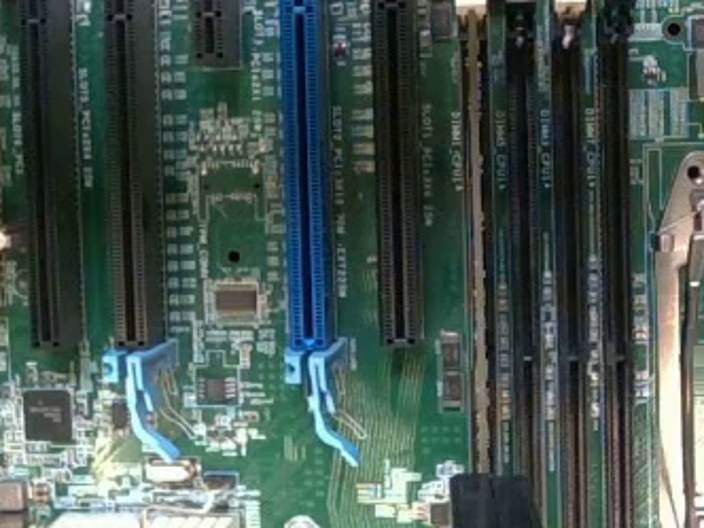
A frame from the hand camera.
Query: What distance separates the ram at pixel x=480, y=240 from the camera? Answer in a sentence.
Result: The ram at pixel x=480, y=240 sits about 18.6 cm away.
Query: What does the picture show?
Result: It shows a close view of a green computer motherboard with long expansion and memory slots.
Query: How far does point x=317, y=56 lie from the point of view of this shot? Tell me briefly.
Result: About 18.4 cm.
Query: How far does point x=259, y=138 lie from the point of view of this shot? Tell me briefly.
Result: Depth: 19.7 cm.
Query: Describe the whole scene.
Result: A green motherboard fills the view, with black expansion slots and one blue slot running from top to bottom. Two of the slots have light blue latches at their lower ends. Dark memory slots stand to the right, beside part of a metal bracket at the edge.
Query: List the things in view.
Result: Motherboard, black slots, blue slot, light blue latches, memory slots, chips, metal bracket
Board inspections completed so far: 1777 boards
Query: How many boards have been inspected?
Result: So far, 1777 boards have been inspected.
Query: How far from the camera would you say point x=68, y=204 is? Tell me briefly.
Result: Close to 20.2 cm.
